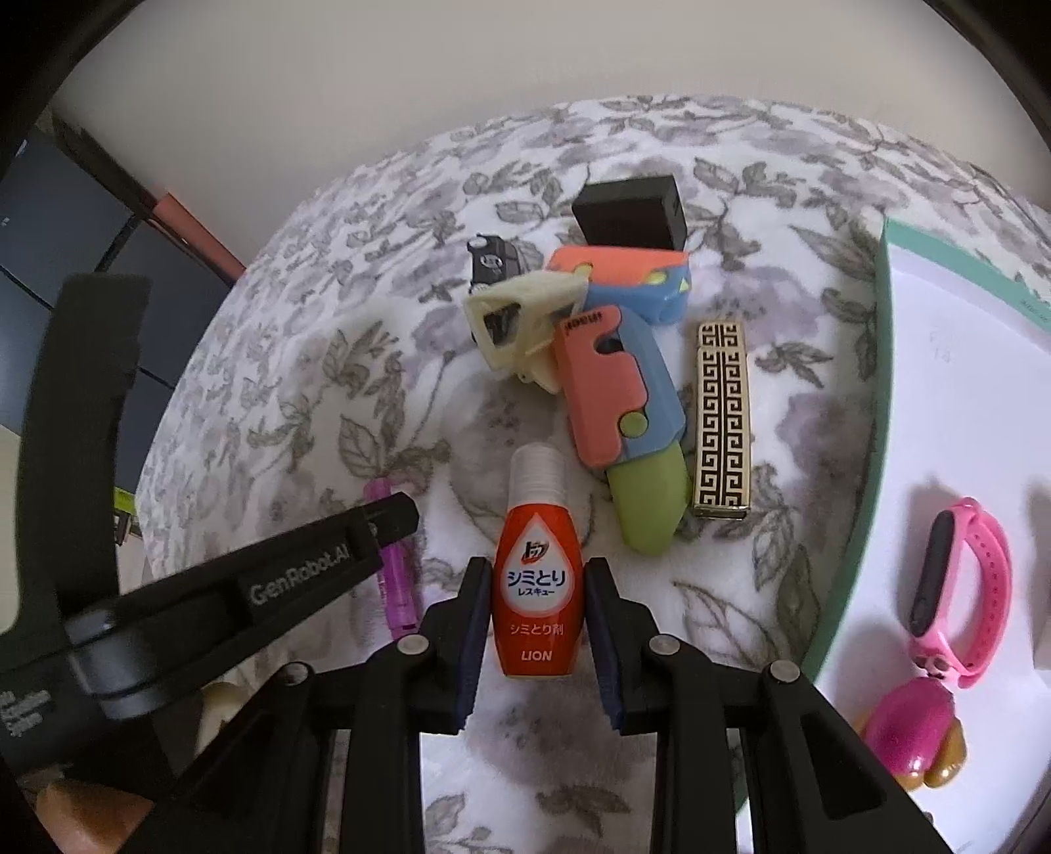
Q: Is the width of the bottle @ (538, 582) above 1 cm? Write 1 for yes and 0 for no.
A: 1
Q: The floral cloth is how far from the camera? Roughly is fine.
A: 26 cm
Q: At what distance from the camera does the bottle @ (538, 582) appear? Roughly is fine.
A: 11 cm
Q: What is the direct line distance between the bottle @ (538, 582) and the floral cloth @ (337, 368)? Roughly is fine.
A: 23 cm
